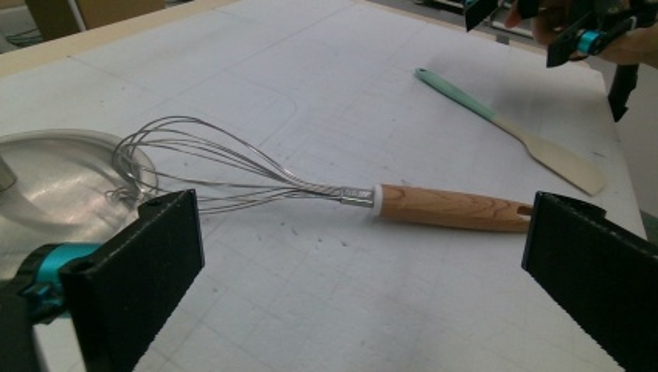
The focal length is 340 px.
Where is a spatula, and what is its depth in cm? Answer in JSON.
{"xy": [557, 158], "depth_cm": 29.2}
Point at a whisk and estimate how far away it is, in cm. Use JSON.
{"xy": [188, 141], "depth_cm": 25.3}
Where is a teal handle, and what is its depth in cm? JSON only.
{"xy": [425, 75], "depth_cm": 36.5}
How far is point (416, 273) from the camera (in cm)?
19.2
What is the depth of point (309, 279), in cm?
18.2
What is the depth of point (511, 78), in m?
0.405
